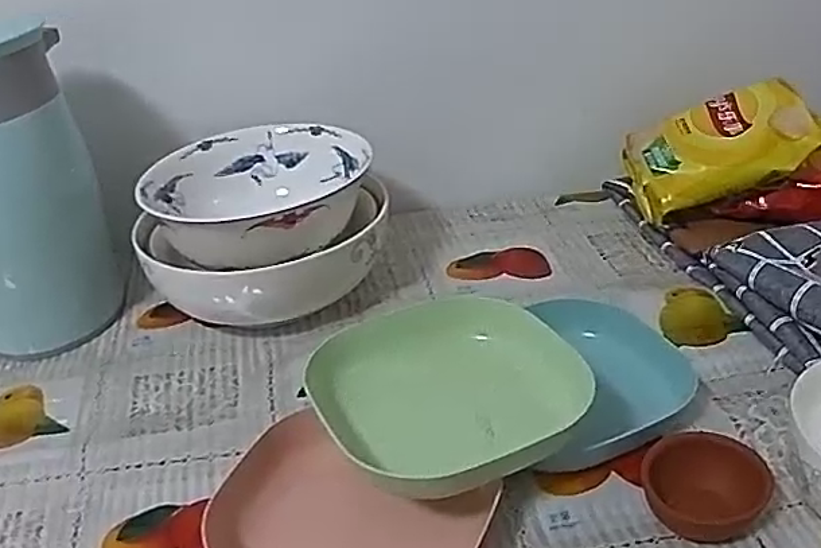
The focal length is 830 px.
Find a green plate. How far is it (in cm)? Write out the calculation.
Pixel: (442, 399)
Opposite edges: (337, 441), (563, 340)
Size in pixels = sqrt((563 - 337)**2 + (441 - 340)**2) = 248 px
Real size ~ 13.6 cm
Distance from the camera = focal length * real size / size in pixels = 830 * 13.6 / 248 = 45.5 cm
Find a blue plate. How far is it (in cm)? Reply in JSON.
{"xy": [644, 381], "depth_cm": 52.0}
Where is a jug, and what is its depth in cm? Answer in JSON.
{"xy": [31, 236], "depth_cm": 50.7}
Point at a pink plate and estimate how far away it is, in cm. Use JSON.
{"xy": [300, 527], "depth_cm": 42.1}
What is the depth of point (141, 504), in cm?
43.1
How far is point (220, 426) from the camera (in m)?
0.48
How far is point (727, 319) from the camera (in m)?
0.60
